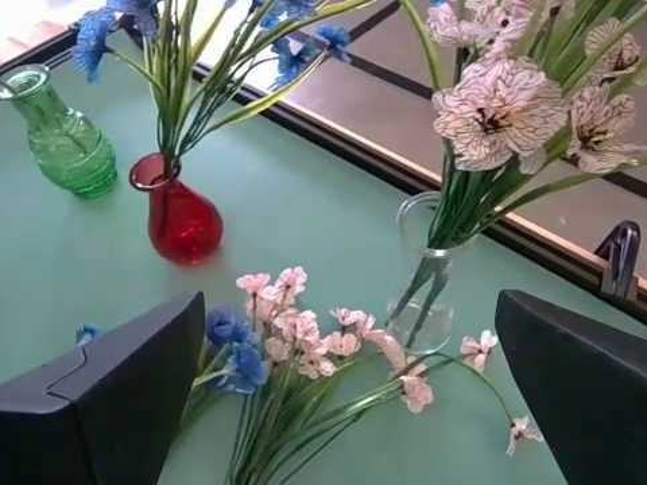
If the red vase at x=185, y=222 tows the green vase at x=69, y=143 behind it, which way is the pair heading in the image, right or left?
right
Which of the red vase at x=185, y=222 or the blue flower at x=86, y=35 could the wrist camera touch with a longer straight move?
the red vase
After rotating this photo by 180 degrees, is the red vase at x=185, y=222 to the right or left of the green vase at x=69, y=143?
left
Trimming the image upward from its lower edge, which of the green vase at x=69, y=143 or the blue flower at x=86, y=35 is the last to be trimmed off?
the blue flower
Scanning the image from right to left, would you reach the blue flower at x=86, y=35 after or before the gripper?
after
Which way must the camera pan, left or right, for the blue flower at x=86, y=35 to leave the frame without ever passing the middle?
right
